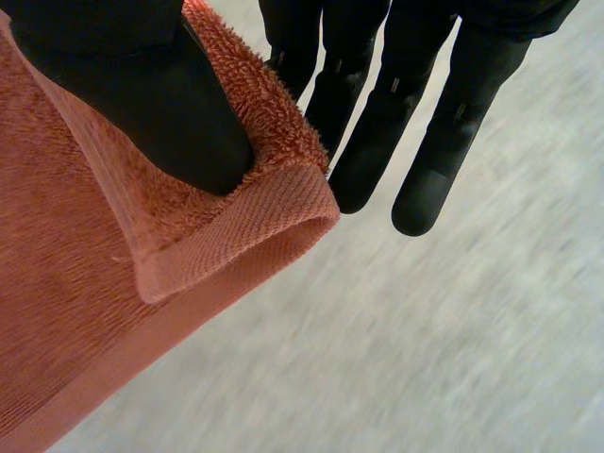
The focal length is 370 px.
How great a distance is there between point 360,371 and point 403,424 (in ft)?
0.275

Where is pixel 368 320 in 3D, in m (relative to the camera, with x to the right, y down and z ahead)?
(0.087, 0.121, 0.464)

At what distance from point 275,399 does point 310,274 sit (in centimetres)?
16.4

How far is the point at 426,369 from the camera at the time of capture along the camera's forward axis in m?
0.460

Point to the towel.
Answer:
[65, 283]

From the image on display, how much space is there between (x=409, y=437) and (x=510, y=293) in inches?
8.59

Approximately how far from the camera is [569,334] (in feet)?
1.483

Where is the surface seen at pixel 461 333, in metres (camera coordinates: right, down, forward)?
(0.203, 0.137, 0.459)

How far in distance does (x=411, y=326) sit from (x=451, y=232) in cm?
12.7

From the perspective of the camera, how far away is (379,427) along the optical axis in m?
0.461

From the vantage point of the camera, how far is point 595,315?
45.1 cm

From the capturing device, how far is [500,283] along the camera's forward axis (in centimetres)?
45.9

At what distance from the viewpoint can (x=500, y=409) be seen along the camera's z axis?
1.491 ft

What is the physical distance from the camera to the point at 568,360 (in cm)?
45.2

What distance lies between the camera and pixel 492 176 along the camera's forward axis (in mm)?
466
